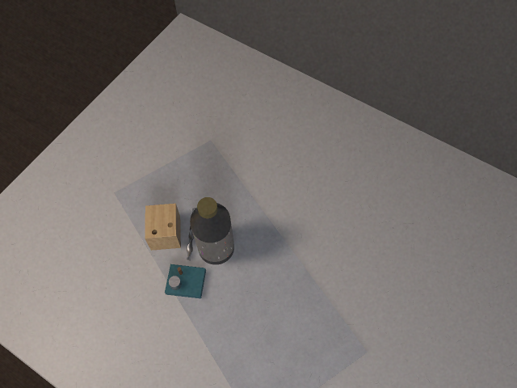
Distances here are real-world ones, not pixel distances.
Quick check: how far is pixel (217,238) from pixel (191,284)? 117 mm
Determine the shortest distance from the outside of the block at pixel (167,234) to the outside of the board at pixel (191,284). 34 mm
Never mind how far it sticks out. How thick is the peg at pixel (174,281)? 19 mm
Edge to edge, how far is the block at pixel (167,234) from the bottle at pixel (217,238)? 31 mm
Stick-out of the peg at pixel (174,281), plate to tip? 18 mm
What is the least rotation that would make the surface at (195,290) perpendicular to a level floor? 90 degrees
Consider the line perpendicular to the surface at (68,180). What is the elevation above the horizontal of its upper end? 90 degrees
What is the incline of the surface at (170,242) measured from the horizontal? 90 degrees
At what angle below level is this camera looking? 62 degrees
